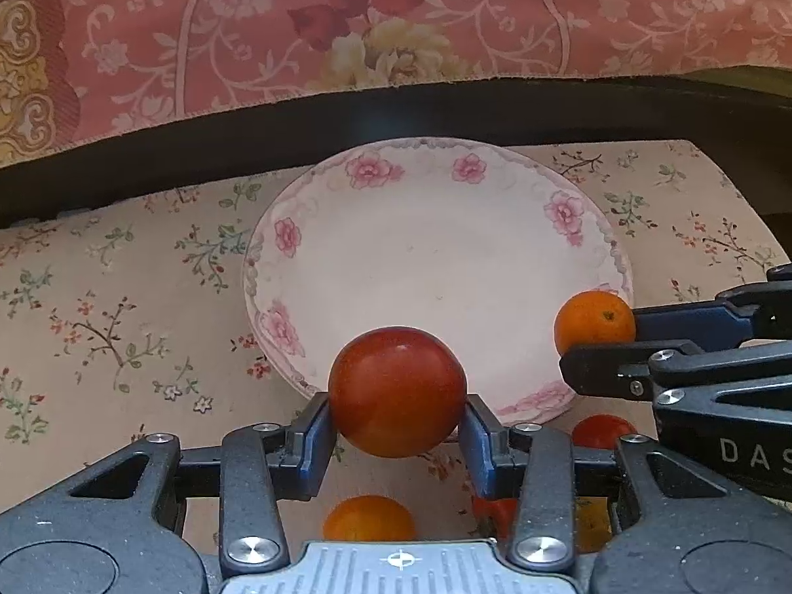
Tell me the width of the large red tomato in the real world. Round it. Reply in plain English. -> The large red tomato has a width of 4 centimetres.
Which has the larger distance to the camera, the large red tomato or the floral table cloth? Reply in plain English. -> Of the pair the large red tomato and the floral table cloth, the one farther out is the floral table cloth.
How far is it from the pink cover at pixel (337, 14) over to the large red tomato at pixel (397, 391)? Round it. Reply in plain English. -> The segment joining the pink cover and the large red tomato has a length of 23 centimetres.
